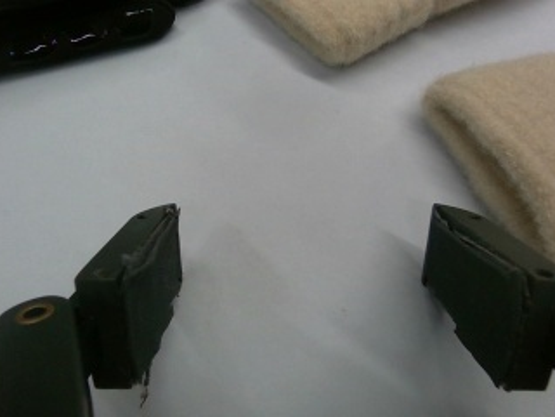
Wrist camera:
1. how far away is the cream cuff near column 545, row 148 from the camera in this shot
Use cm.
About 10.4cm
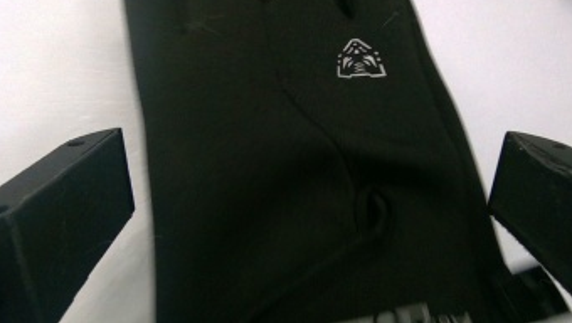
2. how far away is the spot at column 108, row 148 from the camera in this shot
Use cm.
About 7.4cm
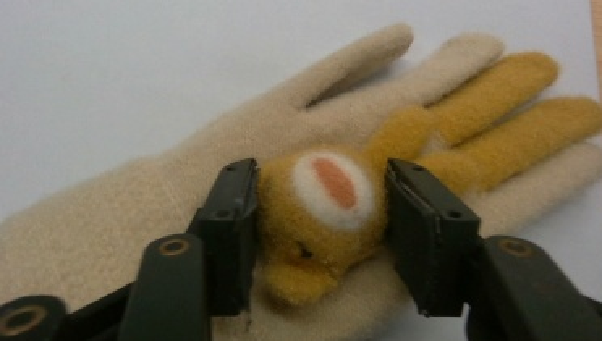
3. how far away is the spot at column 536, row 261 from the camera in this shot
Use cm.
About 6.5cm
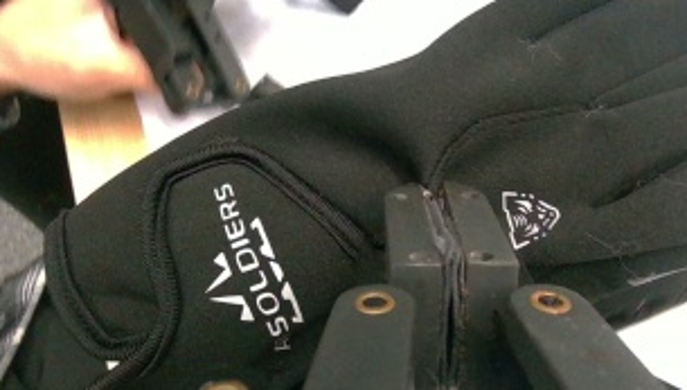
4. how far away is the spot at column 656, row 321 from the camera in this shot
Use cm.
About 19.1cm
